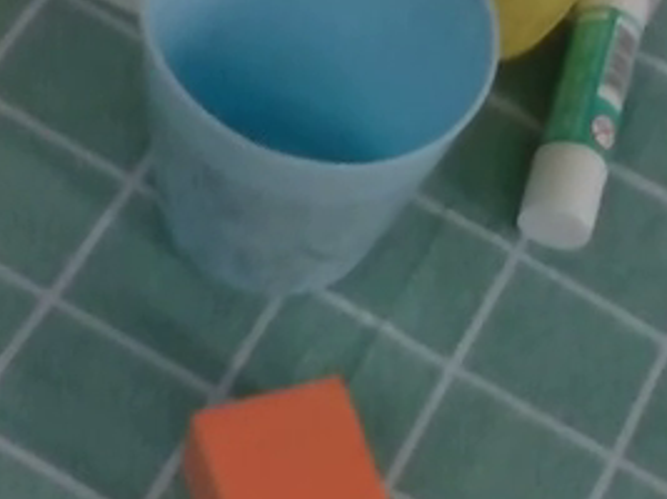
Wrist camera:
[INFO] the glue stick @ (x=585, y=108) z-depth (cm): 42.2
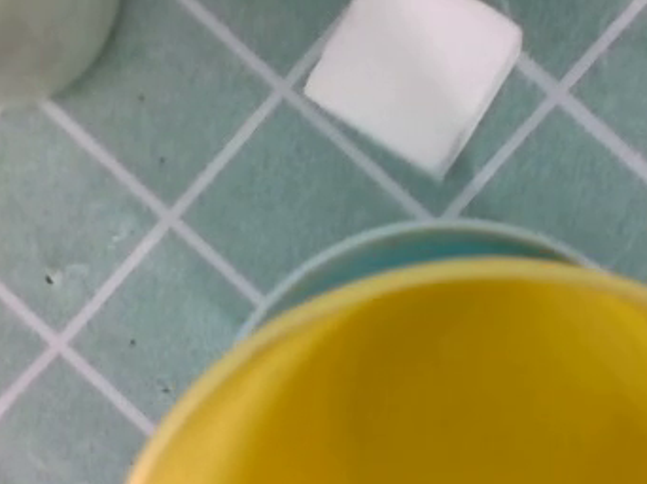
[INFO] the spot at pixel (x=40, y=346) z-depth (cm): 28.1
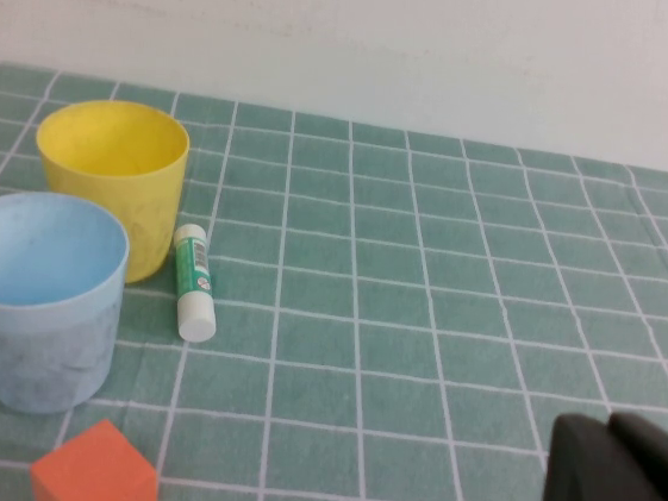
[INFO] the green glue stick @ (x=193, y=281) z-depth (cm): 41.2
